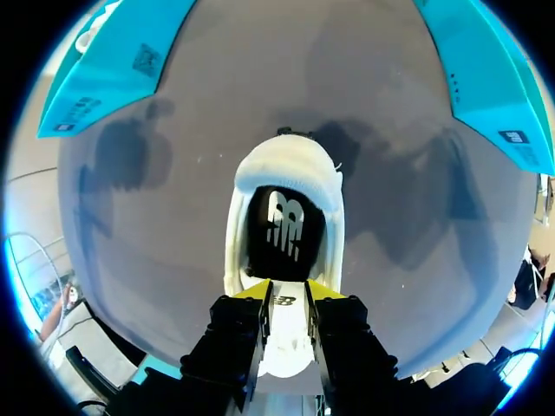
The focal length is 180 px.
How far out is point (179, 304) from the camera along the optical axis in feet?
0.750

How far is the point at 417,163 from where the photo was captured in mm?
169

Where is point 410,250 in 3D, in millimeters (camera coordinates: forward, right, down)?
(194, 155, 47)

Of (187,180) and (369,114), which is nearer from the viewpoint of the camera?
(369,114)

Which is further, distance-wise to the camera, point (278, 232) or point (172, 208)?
point (172, 208)

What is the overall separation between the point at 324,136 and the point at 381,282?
0.192 metres

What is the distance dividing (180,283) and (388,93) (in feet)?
1.203

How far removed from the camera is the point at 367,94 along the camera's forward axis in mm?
155

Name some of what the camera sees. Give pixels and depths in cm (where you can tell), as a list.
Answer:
- white tongue (286, 305)
- shoe (286, 169)
- black insole (285, 227): 14.8 cm

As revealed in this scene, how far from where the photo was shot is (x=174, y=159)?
0.178 m

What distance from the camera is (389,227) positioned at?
18.8 centimetres

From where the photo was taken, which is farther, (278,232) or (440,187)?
(440,187)

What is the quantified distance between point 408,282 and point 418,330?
156mm

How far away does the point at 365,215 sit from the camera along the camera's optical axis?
186mm

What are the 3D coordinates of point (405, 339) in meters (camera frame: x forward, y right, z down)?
(0.237, 0.224, 0.245)

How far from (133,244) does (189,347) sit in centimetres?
23.8

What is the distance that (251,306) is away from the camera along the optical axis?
0.260 feet

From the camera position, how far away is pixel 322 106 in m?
0.162
